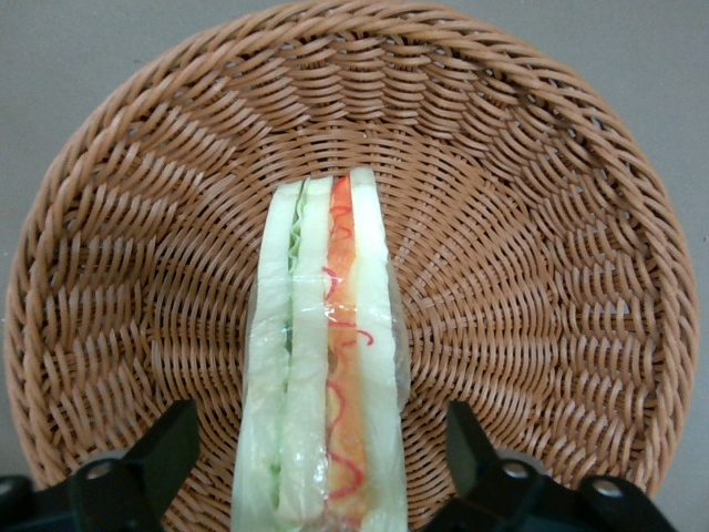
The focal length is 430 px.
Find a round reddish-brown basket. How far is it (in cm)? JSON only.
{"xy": [521, 245], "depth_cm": 22.0}
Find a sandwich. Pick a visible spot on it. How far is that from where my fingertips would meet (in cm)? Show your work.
Where the fingertips would meet: at (325, 409), depth ≈ 16.3 cm
Sandwich: at (322, 367), depth ≈ 13.4 cm
Forward = object depth − fingertip depth = 13.4 − 16.3 = -2.9 cm
Right of the fingertips ≈ 0.1 cm
Down from the fingertips ≈ -2.3 cm
Total distance = √(forward² + right² + down²) = √((-2.9)² + 0.1² + (-2.3)²) = 3.7 cm
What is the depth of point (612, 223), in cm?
19.1
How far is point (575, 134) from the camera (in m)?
0.179
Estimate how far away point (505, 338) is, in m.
0.222
